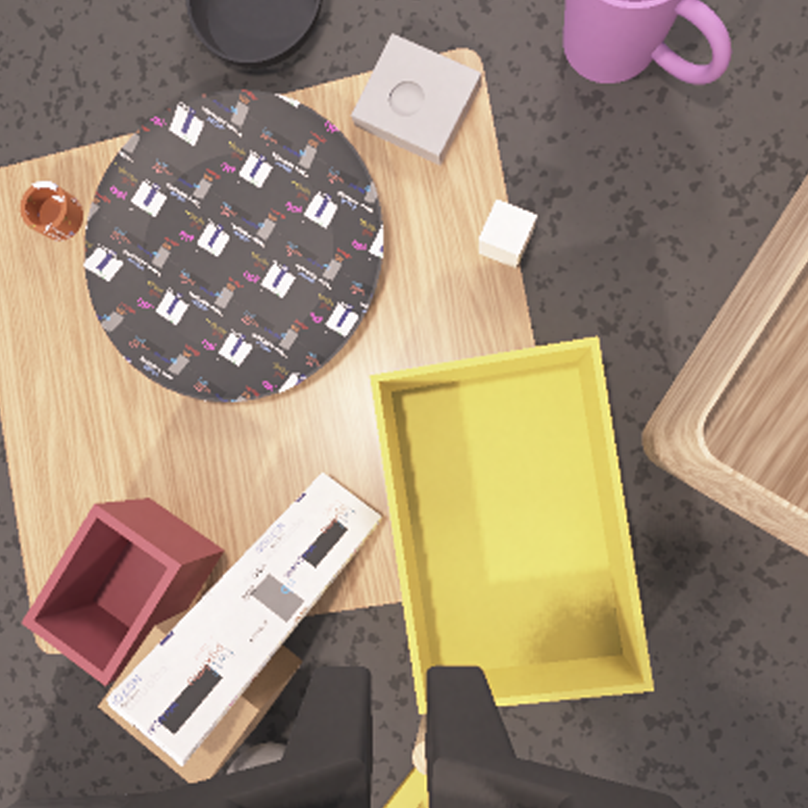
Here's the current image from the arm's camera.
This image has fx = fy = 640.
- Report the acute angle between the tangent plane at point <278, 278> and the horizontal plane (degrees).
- 0 degrees
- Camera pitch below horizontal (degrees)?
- 81 degrees
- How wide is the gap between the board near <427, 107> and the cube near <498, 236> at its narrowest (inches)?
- 2 inches
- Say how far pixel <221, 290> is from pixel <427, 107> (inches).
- 8 inches
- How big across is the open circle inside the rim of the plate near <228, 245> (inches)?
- 8 inches
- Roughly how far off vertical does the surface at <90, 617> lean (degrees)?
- 0 degrees
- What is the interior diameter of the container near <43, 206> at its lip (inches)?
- 1 inch
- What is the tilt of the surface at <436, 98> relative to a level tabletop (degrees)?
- 1 degree
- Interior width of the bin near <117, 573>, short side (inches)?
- 2 inches
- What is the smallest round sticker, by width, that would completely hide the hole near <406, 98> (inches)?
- 1 inch
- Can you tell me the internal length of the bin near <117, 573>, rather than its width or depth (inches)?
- 3 inches
